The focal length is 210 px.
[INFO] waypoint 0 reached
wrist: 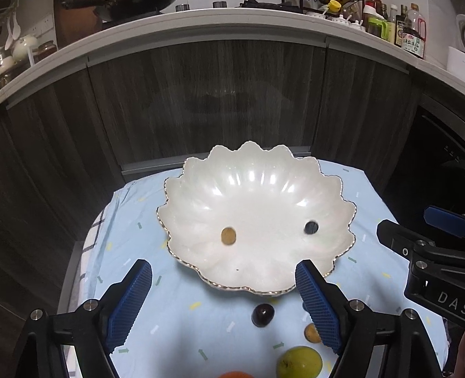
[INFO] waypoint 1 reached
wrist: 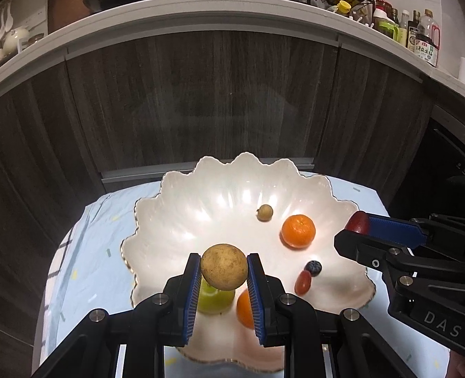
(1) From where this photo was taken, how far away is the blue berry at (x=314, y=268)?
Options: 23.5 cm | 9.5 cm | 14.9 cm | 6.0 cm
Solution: 23.5 cm
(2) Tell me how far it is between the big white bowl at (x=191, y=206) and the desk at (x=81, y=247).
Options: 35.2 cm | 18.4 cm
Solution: 18.4 cm
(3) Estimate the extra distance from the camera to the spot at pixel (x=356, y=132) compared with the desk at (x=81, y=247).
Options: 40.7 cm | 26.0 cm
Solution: 26.0 cm
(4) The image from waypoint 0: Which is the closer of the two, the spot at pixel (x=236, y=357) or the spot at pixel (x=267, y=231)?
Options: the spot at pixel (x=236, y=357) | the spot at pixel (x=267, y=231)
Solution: the spot at pixel (x=236, y=357)
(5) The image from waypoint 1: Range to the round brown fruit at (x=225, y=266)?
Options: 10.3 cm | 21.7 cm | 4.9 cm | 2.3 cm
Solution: 10.3 cm
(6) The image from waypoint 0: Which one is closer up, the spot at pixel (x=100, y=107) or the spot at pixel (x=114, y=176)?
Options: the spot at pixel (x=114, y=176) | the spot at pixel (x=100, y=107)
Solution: the spot at pixel (x=100, y=107)
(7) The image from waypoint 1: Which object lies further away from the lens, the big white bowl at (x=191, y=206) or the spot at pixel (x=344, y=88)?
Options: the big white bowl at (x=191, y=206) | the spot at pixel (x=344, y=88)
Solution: the spot at pixel (x=344, y=88)
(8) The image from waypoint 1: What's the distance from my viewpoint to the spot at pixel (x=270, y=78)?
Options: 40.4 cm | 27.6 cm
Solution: 40.4 cm
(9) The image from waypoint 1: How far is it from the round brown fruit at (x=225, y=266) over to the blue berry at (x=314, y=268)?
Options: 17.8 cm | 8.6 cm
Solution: 17.8 cm
